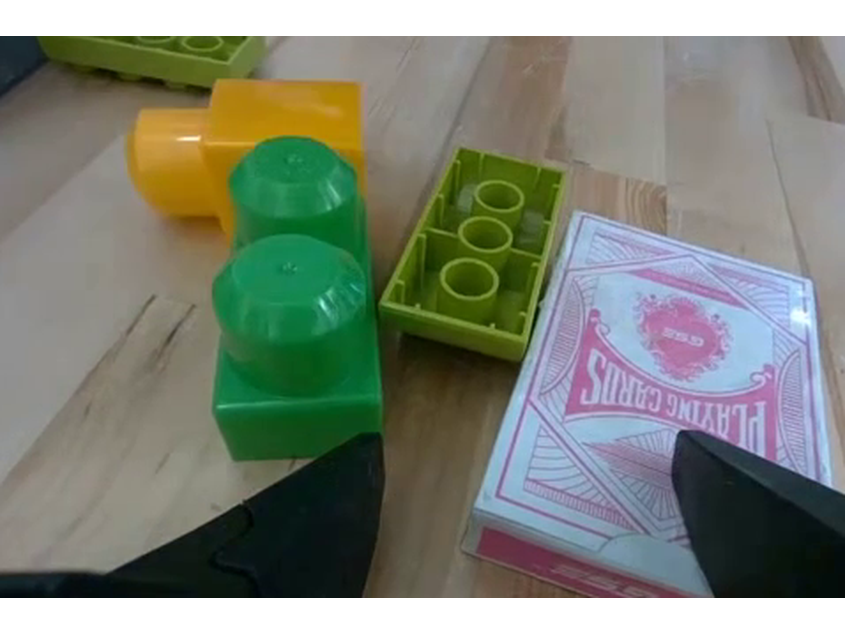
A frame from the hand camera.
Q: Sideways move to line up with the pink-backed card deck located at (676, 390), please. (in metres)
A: 0.029 meters to the right.
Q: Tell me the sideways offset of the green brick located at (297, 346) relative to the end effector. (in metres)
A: 0.042 meters to the left.
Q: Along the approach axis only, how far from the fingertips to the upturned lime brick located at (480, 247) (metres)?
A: 0.040 meters.
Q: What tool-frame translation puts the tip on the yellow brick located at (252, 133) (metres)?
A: 0.064 meters to the left, then 0.059 meters up, then 0.044 meters forward.
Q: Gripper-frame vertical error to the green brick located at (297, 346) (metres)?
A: 0.024 meters up.
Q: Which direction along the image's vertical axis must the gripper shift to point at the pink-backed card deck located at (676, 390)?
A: Up.
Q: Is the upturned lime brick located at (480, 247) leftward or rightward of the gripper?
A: Left.
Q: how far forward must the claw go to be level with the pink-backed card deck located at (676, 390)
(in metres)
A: 0.010 meters.
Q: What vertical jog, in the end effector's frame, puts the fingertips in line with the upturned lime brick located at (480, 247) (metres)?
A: 0.034 meters up.
